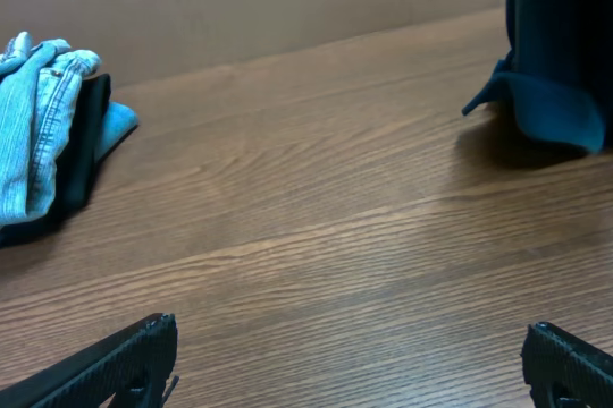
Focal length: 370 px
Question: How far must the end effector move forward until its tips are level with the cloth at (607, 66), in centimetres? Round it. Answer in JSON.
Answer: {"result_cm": 24}

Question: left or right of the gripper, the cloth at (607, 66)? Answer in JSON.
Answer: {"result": "right"}

